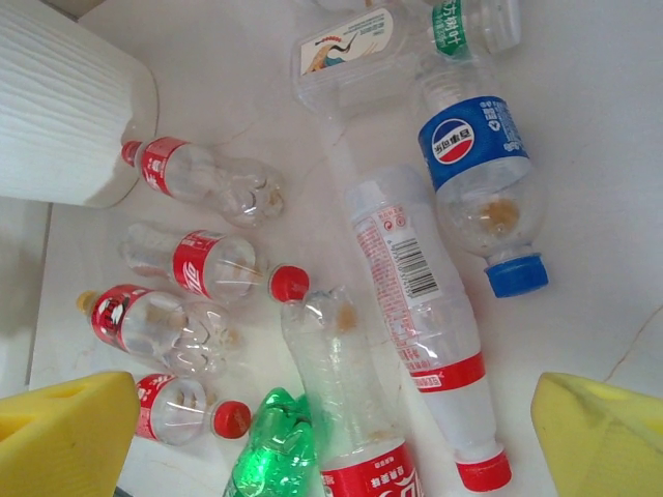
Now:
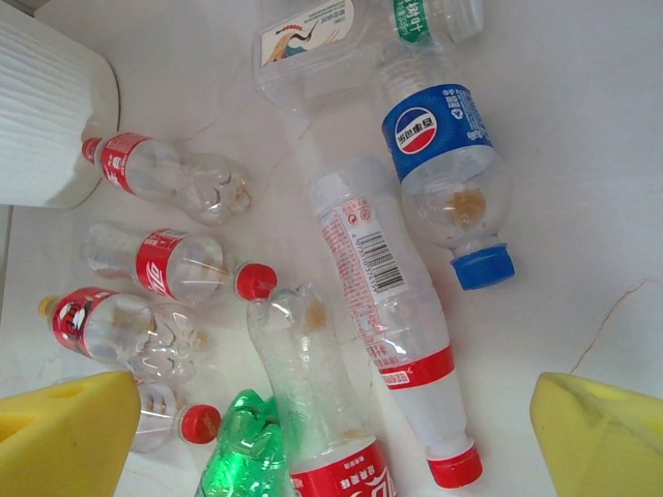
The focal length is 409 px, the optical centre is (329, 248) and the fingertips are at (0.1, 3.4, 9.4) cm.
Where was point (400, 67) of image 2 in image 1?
[438, 79]
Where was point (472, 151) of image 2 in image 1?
[508, 162]
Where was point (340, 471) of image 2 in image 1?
[370, 470]
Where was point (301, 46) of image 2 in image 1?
[340, 57]
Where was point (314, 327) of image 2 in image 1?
[345, 329]
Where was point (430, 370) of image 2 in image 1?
[461, 374]
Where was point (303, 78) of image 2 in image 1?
[340, 87]
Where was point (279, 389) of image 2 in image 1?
[311, 389]
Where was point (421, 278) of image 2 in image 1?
[454, 284]
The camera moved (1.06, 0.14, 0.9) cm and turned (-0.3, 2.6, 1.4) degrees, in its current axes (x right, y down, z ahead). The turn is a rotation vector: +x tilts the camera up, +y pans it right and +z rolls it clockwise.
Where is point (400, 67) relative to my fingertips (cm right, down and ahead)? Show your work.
Match in image 1: (438, 79)
Lens distortion: small
Without the rotation = (438, 79) rotated by (0.3, -2.6, -1.4) degrees = (414, 76)
Shift in x = 414 - 400 = 14 px
Pixels from centre = 414 - 329 = 85 px
Depth = (focal length × move right - pixels from centre × move ahead) / shift = (409 × 1.06 - 85 × 0.9) / 14 = (433.54 - 76.5) / 14 = 357.04 / 14 = 25.5 cm
Right of the camera = (x - centre x) × depth / focal length = (400 - 329) × 25.5 / 409 = 4.4 cm
Down from the camera = (y - centre y) × depth / focal length = (67 - 248) × 25.5 / 409 = -11.3 cm
Offset = (right, down, depth) - fingertips = (4.4, -11.3, 25.5) - (0.1, 3.4, 9.4) = (4.3, -14.7, 16.1) cm
Between the fingers? no
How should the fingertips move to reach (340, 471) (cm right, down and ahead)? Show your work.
Match in image 1: (370, 470)
Lens distortion: small
Without the rotation = (370, 470) rotated by (0.3, -2.6, -1.4) degrees = (357, 466)
Shift in x = 357 - 340 = 17 px
Pixels from centre = 357 - 329 = 28 px
Depth = (focal length × move right - pixels from centre × move ahead) / shift = (409 × 1.06 - 28 × 0.9) / 17 = (433.54 - 25.2) / 17 = 408.34 / 17 = 24.0 cm
Right of the camera ≈ 0.6 cm
Down from the camera ≈ 13.2 cm
Offset = (right, down, depth) - fingertips = (0.6, 13.2, 24.0) - (0.1, 3.4, 9.4) = (0.5, 9.8, 14.6) cm
Between the fingers? no
